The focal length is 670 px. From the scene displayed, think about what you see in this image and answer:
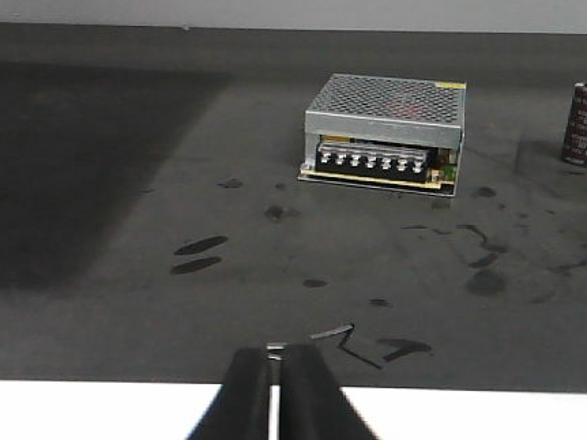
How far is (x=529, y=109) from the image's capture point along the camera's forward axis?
1.893 feet

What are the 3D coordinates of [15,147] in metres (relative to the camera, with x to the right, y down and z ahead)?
(-0.192, -0.050, 0.462)

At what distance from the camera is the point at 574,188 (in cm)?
42.5

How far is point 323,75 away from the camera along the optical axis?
2.201 ft

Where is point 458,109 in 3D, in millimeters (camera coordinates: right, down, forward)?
(105, -70, 435)

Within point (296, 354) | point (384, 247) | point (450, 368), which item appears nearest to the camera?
point (296, 354)

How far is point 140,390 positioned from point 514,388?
0.135 meters

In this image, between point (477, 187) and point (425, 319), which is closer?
point (425, 319)

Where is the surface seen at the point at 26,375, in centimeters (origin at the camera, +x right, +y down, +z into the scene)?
(-9.9, 5.8, 24.9)

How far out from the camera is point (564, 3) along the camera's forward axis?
0.883 m

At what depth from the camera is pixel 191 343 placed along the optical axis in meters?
0.268

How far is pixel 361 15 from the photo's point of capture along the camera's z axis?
2.904 feet

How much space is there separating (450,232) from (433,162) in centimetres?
6.2

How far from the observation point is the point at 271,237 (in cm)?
35.2

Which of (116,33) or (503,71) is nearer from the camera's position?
(503,71)

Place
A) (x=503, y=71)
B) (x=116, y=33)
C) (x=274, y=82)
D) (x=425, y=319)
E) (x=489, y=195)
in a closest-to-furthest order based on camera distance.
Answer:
(x=425, y=319) < (x=489, y=195) < (x=274, y=82) < (x=503, y=71) < (x=116, y=33)

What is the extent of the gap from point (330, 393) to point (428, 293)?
221 millimetres

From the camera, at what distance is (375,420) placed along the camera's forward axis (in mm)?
202

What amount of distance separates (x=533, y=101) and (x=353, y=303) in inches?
14.95

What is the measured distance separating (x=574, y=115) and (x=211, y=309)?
0.973ft

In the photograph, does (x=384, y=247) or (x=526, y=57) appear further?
(x=526, y=57)

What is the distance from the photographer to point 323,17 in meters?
0.885

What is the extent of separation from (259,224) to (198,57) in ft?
1.345
